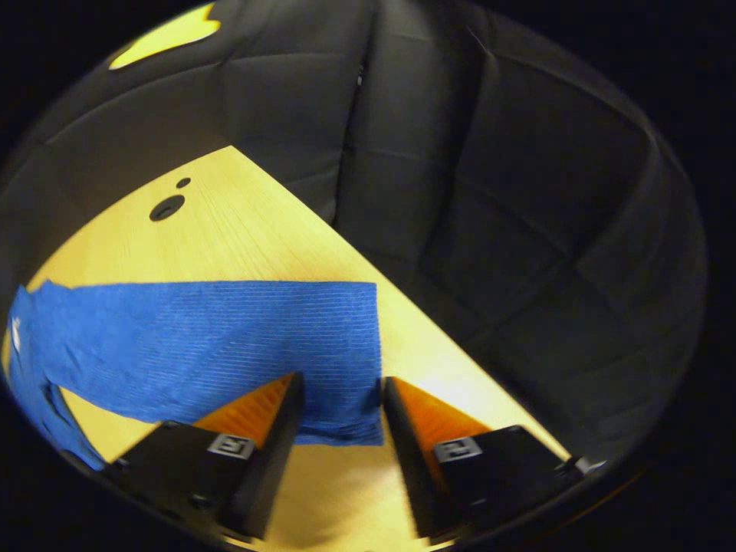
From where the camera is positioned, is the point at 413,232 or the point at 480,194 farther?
the point at 413,232

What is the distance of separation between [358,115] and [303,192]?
0.22 meters

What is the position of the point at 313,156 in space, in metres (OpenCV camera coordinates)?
(-0.096, -0.258, 0.409)

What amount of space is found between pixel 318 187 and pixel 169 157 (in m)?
0.32

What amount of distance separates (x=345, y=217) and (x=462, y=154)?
332 mm

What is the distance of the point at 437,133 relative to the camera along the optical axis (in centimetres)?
35.2

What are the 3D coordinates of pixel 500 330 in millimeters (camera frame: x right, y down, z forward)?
(318, 143, 512)

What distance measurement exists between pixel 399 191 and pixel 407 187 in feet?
0.07

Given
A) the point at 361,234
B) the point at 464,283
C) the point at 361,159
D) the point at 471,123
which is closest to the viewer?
the point at 471,123

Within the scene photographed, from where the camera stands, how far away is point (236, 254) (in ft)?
0.51

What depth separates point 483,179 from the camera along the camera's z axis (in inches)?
14.72

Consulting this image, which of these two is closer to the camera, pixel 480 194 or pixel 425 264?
pixel 480 194

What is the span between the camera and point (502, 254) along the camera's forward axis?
0.44m

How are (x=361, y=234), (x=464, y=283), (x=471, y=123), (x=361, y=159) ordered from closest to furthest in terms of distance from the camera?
(x=471, y=123) < (x=361, y=159) < (x=464, y=283) < (x=361, y=234)

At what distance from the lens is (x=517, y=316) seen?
0.46 meters

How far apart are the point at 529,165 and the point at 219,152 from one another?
0.46 metres

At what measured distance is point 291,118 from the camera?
299 mm

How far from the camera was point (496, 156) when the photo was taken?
0.32 m

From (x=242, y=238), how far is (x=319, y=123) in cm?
31.7

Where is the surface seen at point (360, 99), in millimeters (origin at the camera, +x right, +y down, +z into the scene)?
(-1, -350, 323)

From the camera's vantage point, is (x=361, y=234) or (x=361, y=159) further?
(x=361, y=234)

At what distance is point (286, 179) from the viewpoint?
16.55 inches

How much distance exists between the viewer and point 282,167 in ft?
1.27
